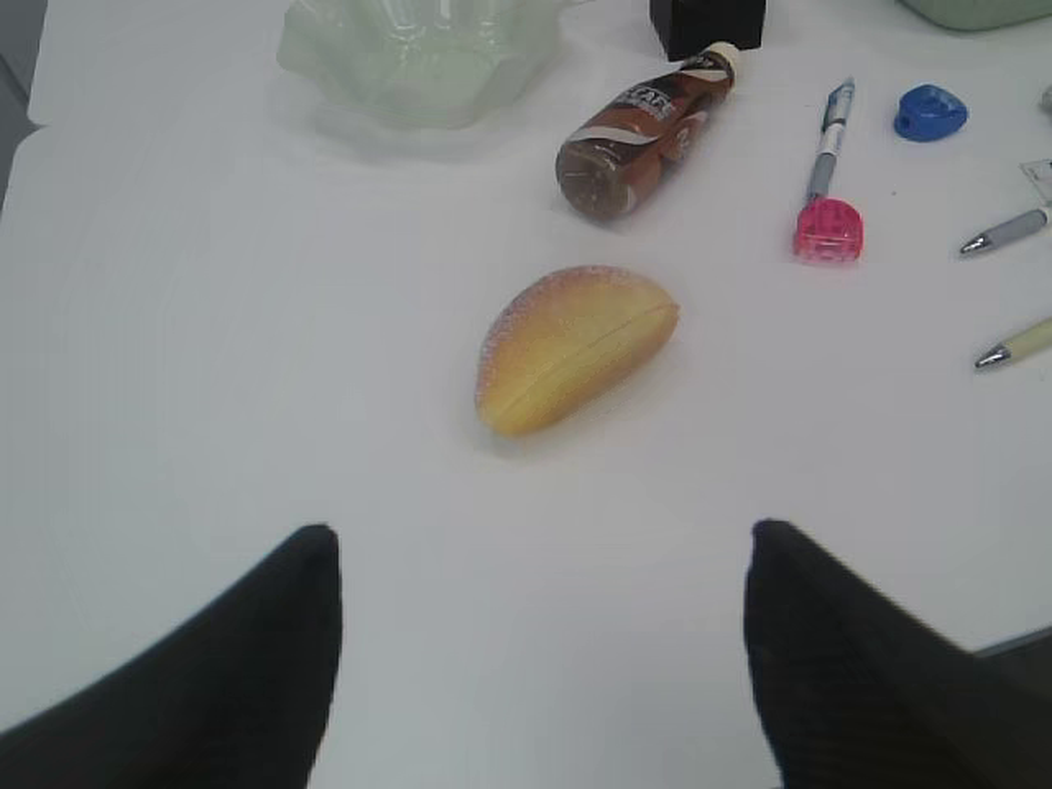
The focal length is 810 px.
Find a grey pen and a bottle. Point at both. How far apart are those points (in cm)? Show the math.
Grey pen: at (1028, 222), depth ≈ 47.0 cm
Bottle: at (612, 163), depth ≈ 47.3 cm
Offset across the image ≈ 24.1 cm
Depth offset = 47.3 − 47.0 = 0.3 cm
Distance = √(offset across the image² + depth offset²) = √(24.1² + 0.3²) = 24.1 cm
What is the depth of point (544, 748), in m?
0.330
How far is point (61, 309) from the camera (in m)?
0.515
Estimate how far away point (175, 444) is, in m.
0.441
